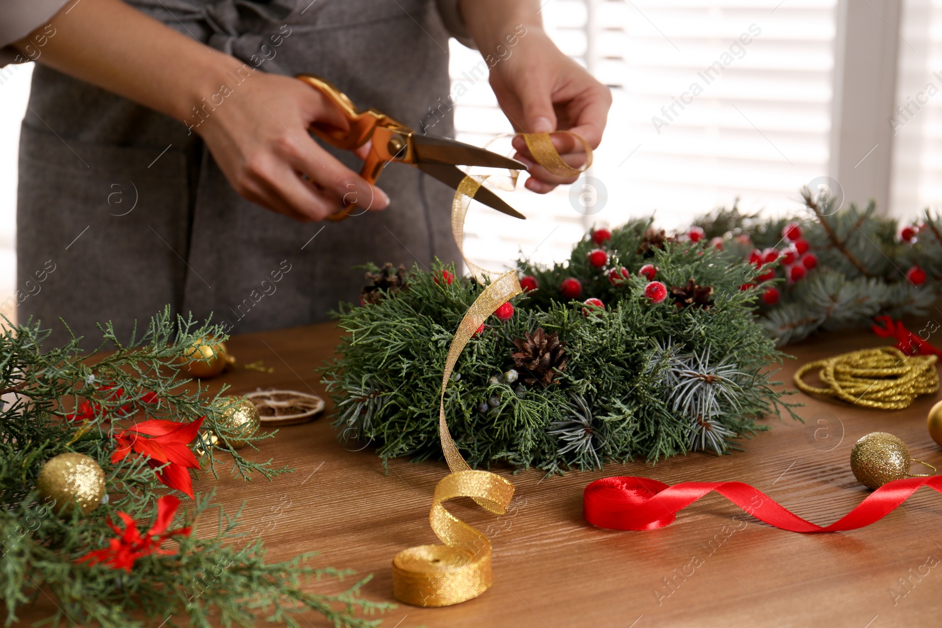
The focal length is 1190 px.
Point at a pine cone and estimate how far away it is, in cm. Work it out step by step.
Pixel: (540, 357)
Edges: (538, 382), (541, 326)
Apparent size = √((541 - 538)² + (382 - 326)²) = 56 px
Actual size ≈ 3.9 cm
Depth = focal length × actual size / apparent size = 1190 × 3.9 / 56 = 82.9 cm
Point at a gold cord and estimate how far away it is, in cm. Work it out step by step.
Pixel: (874, 376)
Edges: (795, 376), (938, 376)
Apparent size = 938 - 795 = 143 px
Actual size ≈ 11.8 cm
Depth = focal length × actual size / apparent size = 1190 × 11.8 / 143 = 98.2 cm
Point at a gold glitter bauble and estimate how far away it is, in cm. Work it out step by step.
Pixel: (72, 483)
Edges: (37, 477), (103, 488)
Apparent size = √((103 - 37)² + (488 - 477)²) = 67 px
Actual size ≈ 4.0 cm
Depth = focal length × actual size / apparent size = 1190 × 4.0 / 67 = 71.0 cm
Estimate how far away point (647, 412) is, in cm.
85.8
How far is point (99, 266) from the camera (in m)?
1.305
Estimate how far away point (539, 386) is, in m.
0.847
